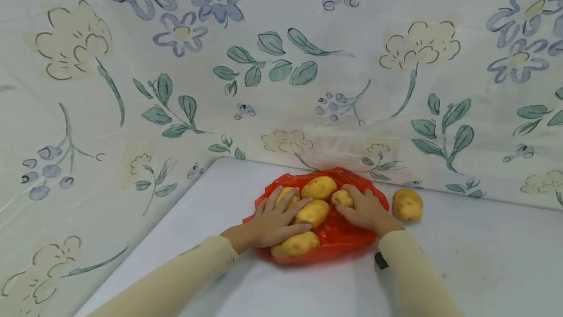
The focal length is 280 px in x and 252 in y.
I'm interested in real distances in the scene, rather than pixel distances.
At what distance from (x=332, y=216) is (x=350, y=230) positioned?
52 millimetres

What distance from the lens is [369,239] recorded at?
56.8cm

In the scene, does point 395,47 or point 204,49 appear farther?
point 204,49

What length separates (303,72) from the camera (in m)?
0.55

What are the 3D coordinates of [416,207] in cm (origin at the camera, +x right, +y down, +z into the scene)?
(29.4, 12.1, 59.1)

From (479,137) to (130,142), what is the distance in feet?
2.20

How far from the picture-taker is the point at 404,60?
471mm

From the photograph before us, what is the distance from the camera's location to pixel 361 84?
532 millimetres

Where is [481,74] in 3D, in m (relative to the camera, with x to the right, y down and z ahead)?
(0.350, -0.164, 0.440)

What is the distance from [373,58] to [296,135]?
27.6 cm

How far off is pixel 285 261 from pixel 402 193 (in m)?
0.30

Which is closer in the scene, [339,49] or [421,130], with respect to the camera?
[339,49]

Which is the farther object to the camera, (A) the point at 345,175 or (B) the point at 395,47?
(A) the point at 345,175

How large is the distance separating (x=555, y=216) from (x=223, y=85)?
2.740ft

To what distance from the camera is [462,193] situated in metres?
0.66

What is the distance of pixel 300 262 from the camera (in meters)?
0.57

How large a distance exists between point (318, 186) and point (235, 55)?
1.143ft

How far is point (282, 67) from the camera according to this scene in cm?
56.6

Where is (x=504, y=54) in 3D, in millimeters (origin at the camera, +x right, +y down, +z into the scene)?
(369, -192, 406)

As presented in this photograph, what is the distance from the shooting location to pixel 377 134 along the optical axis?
1.944ft

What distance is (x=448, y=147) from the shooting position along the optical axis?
55.8 centimetres
